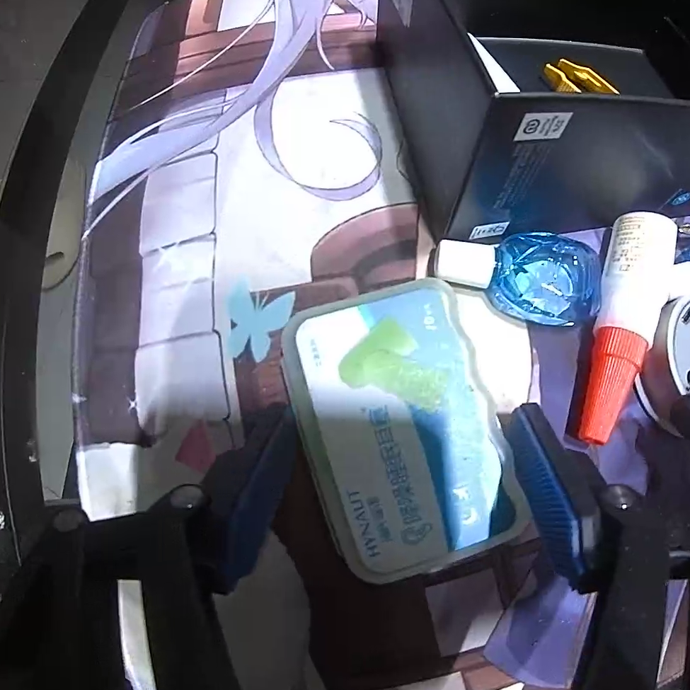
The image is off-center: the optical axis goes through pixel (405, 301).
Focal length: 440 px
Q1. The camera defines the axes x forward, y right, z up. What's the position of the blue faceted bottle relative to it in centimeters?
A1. (13.9, 4.4, 0.5)

